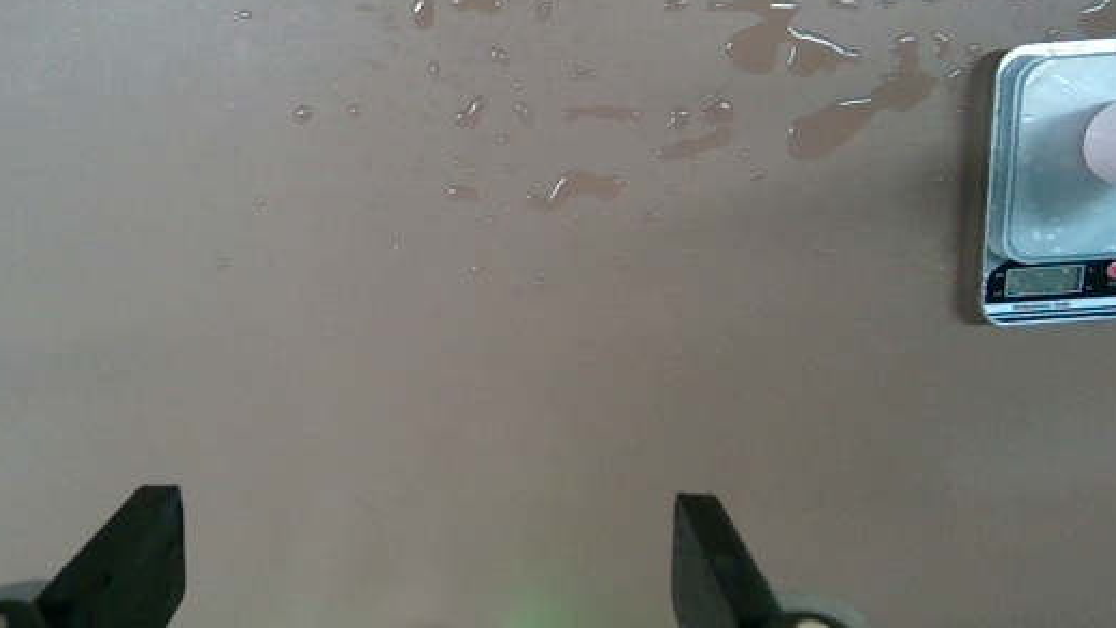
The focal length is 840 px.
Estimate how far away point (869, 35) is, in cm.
58.2
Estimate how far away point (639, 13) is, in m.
0.583
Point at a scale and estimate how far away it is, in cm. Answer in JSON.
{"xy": [1074, 241], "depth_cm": 57.5}
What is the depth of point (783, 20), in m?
0.581
